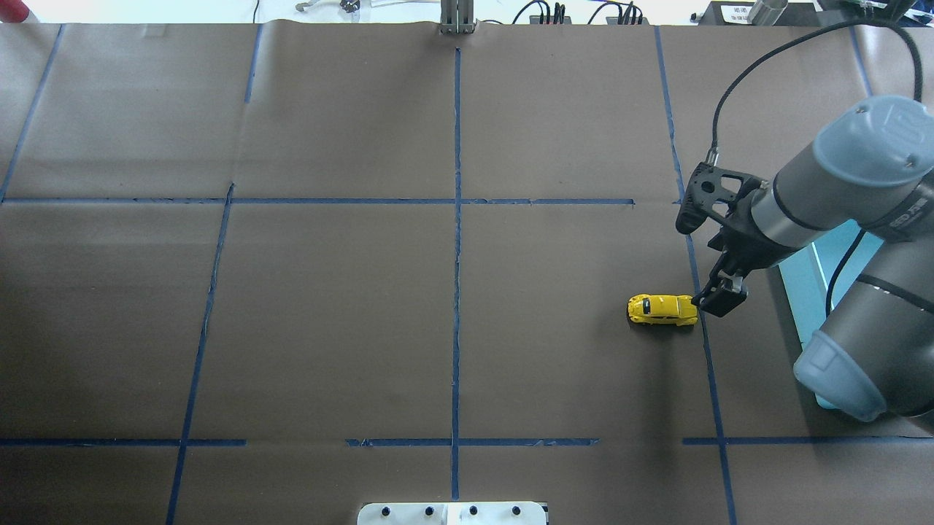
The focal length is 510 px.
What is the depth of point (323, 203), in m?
0.894
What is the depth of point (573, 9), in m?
1.192
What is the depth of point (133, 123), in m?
0.946
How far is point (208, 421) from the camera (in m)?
0.762
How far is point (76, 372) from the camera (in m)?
0.789
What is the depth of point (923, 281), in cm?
41.3
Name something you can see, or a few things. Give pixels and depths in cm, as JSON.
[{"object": "silver metal cylinder", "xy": [762, 12], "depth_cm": 107.9}, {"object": "red fire extinguisher", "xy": [11, 11], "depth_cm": 114.1}, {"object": "grey aluminium frame post", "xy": [457, 17], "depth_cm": 99.1}]
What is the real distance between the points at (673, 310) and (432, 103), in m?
0.571
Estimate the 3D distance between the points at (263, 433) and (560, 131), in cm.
71.4
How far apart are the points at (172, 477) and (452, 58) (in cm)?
86.2
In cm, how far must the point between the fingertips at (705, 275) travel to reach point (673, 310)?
11.3
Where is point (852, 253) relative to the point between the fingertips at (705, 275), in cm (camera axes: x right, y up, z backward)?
11.3, 2.8, 11.6
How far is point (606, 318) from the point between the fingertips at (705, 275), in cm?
18.0
